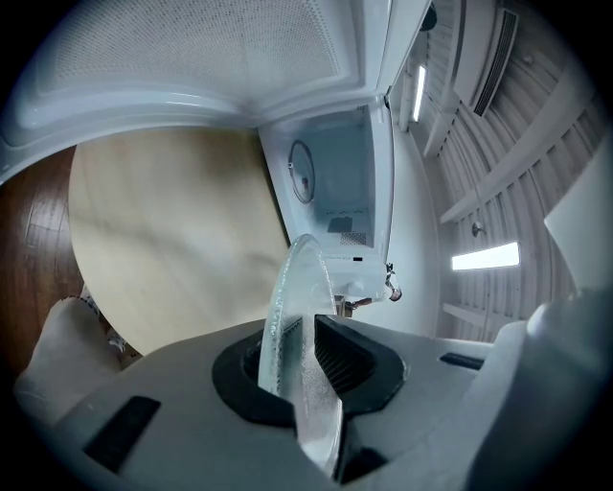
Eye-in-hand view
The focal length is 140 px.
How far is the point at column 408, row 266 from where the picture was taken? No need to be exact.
2.48 m
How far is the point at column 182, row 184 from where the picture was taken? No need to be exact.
0.14 m
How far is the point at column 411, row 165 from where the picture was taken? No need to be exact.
2.68 m
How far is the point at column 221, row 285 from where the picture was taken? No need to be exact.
0.20 m
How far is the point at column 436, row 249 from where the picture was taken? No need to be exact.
2.33 m
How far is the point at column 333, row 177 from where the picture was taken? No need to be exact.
0.47 m
